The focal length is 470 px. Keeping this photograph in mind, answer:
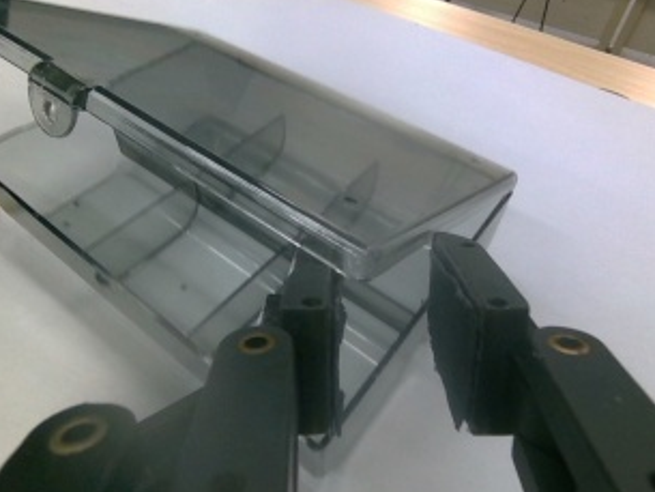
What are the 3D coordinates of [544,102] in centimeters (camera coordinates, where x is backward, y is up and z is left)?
(-29.8, 9.4, -14.2)

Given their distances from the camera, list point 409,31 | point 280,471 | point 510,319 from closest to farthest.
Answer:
1. point 280,471
2. point 510,319
3. point 409,31

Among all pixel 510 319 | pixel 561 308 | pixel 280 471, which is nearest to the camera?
pixel 280 471

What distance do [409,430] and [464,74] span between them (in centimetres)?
25.0

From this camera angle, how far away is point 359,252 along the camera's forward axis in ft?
0.293

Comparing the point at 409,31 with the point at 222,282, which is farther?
the point at 409,31

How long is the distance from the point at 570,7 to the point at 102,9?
131.6 cm

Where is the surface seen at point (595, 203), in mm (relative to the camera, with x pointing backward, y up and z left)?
(-238, 23, -141)

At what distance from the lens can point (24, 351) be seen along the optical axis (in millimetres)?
182

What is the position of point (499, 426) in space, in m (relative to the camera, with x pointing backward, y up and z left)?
(-0.073, -0.028, -0.027)

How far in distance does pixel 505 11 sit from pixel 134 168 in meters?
1.417

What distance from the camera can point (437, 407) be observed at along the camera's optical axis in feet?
0.552

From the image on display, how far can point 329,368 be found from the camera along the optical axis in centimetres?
7.6

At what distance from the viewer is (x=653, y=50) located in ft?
4.014

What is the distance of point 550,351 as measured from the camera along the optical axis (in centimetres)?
6.5

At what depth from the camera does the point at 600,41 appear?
50.22 inches

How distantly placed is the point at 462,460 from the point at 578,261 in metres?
0.112

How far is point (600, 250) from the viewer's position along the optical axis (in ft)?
0.711

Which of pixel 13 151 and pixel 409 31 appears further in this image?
pixel 409 31

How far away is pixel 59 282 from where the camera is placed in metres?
0.203

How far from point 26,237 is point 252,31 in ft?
0.732

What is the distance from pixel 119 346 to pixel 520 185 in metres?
0.206

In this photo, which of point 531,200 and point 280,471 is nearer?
point 280,471
